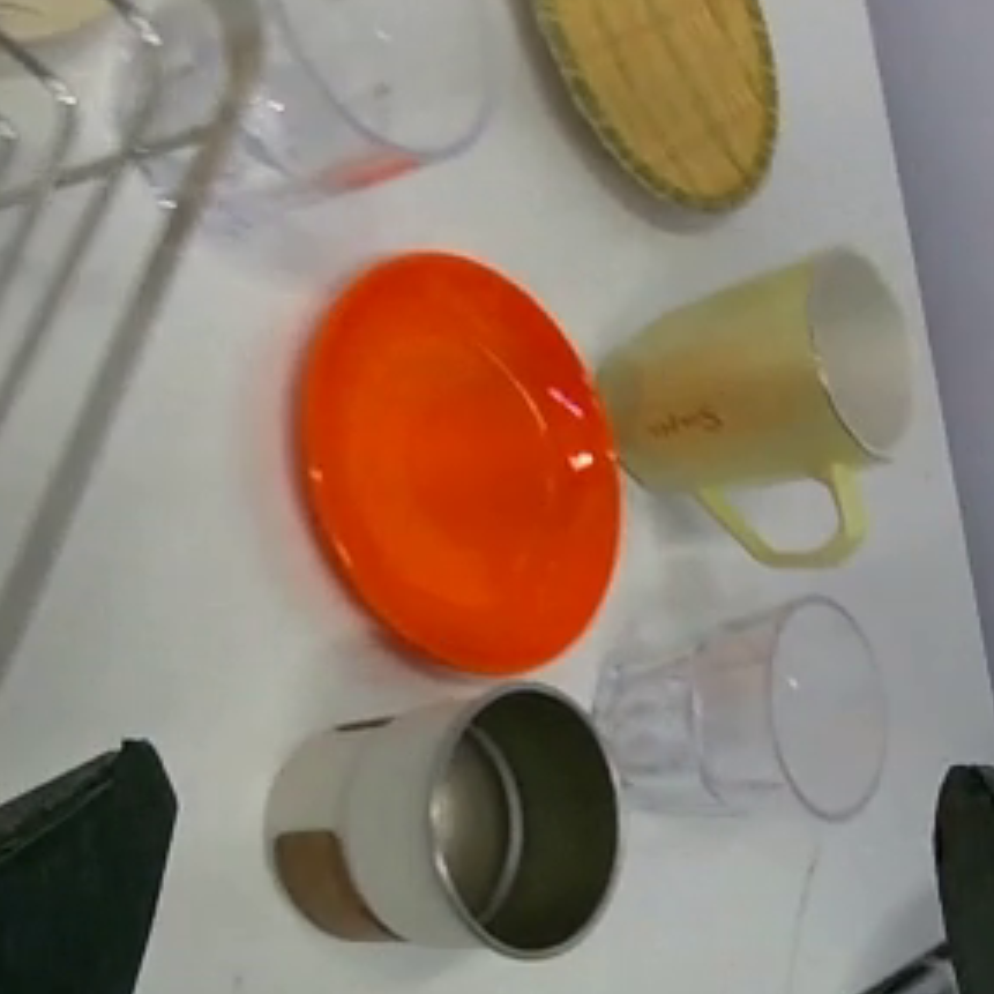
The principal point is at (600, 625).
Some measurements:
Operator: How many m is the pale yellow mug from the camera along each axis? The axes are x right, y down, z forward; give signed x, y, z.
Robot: (0.062, -0.088, 0.494)
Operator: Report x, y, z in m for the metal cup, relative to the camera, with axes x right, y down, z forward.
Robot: (-0.041, 0.055, 0.436)
